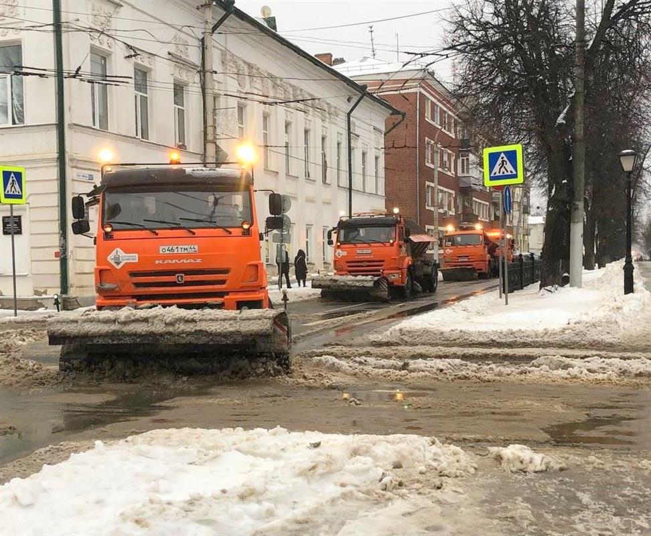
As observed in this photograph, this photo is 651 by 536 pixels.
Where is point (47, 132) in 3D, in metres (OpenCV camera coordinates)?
(-7.77, -3.77, 19.23)

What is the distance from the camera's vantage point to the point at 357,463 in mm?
4184

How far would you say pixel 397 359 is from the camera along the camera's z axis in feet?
28.8

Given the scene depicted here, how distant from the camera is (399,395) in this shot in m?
6.70

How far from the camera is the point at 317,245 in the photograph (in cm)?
3625

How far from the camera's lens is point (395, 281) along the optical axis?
66.5ft

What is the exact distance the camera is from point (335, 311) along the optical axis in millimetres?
16641

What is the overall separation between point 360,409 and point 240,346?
1.88 m

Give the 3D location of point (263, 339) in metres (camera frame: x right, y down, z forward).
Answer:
(-0.66, 0.76, 7.39)

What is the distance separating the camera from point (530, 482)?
4148mm

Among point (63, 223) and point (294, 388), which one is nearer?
point (294, 388)

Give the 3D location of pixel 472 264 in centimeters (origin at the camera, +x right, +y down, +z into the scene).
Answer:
(736, -18, 3447)

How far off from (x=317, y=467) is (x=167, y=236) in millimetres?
5101

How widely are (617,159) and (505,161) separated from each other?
55.0 ft

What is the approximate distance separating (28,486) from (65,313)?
4.27 m

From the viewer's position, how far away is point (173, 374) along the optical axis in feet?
25.8

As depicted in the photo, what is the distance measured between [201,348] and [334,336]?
429cm

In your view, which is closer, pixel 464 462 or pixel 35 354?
pixel 464 462

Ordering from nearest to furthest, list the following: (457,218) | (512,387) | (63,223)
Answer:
(512,387) < (63,223) < (457,218)

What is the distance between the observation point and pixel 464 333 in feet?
34.9

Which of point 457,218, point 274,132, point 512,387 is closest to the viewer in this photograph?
point 512,387

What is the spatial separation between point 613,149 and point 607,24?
9853 millimetres

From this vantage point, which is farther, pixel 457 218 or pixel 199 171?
pixel 457 218
